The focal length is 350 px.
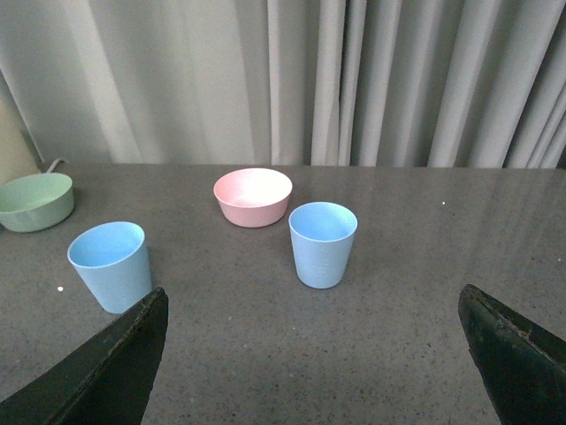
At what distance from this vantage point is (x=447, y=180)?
648 mm

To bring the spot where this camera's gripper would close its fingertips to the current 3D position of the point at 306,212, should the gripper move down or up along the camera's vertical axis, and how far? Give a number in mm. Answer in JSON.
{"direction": "up", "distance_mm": 28}

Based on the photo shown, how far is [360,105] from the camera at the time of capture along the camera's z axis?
641 mm

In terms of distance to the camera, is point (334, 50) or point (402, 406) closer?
point (402, 406)

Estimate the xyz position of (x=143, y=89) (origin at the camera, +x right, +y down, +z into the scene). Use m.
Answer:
(-0.257, -0.234, 0.646)

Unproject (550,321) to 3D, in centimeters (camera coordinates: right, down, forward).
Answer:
(28.9, 11.4, 37.6)

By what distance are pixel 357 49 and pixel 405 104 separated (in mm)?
145

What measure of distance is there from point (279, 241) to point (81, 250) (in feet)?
0.805

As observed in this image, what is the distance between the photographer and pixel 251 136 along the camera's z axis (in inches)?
26.70

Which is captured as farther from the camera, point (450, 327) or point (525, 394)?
point (450, 327)

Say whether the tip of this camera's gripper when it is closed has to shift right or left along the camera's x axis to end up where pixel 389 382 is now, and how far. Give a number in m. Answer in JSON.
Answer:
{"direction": "right", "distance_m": 0.090}

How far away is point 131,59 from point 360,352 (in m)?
0.597

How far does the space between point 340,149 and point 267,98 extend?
16.9 centimetres

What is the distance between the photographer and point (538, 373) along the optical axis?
0.073 meters

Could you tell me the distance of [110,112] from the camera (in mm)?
662

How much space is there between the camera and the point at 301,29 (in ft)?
1.876

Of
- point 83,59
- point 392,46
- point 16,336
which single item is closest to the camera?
point 16,336

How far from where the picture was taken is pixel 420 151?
71.6 cm

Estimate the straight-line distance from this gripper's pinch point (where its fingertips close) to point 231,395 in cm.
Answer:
25.9

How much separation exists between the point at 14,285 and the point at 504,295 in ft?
1.942

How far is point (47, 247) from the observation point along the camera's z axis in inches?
19.41

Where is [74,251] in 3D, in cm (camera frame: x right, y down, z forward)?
(-21.7, 3.6, 36.5)

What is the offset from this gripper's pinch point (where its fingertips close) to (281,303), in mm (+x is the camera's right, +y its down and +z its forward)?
(-10, 77, 303)

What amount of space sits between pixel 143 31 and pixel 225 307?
0.491m

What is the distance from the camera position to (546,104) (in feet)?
1.942

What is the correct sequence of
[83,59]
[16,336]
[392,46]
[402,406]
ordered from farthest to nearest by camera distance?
1. [83,59]
2. [392,46]
3. [16,336]
4. [402,406]

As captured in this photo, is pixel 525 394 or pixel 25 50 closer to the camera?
pixel 525 394
